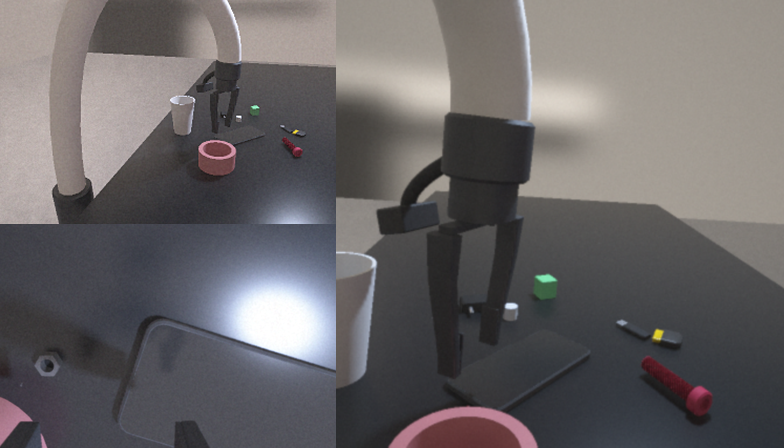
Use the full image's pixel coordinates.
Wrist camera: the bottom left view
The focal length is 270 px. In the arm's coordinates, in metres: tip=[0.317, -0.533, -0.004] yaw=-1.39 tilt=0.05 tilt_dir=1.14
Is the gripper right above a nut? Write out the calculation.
Nut: pixel (46, 369)
Spot straight below the gripper: (118, 381)
Gap right in the image ≈ -0.043 m
Gap up in the image ≈ 0.009 m
Image right, in the arm's axes = (cos(yaw), sin(yaw)) = (cos(-1.39), sin(-1.39)) = (0.180, -0.984)
Image up, in the arm's axes = (-sin(yaw), cos(yaw)) = (0.984, 0.180)
Move = gap right × image right + gap up × image up = -0.043 × (0.180, -0.984) + 0.009 × (0.984, 0.180) = (0.001, 0.044) m
Goal = tip + move = (0.317, -0.533) + (0.001, 0.044) = (0.318, -0.489) m
Distance to move = √(0.001² + 0.044²) = 0.044 m
Lined up (within 0.02 m)? 0.044 ≥ 0.02, so no
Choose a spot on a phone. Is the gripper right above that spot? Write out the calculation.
Phone: pixel (242, 404)
Spot straight below the gripper: (118, 381)
Gap right in the image ≈ 0.073 m
Gap up in the image ≈ -0.009 m
Image right, in the arm's axes = (cos(yaw), sin(yaw)) = (cos(-1.39), sin(-1.39)) = (0.180, -0.984)
Image up, in the arm's axes = (-sin(yaw), cos(yaw)) = (0.984, 0.180)
Move = gap right × image right + gap up × image up = 0.073 × (0.180, -0.984) + (-0.009) × (0.984, 0.180) = (0.004, -0.073) m
Goal = tip + move = (0.317, -0.533) + (0.004, -0.073) = (0.321, -0.606) m
Distance to move = √(0.004² + (-0.073)²) = 0.073 m
Lined up (within 0.02 m)? 0.073 ≥ 0.02, so no
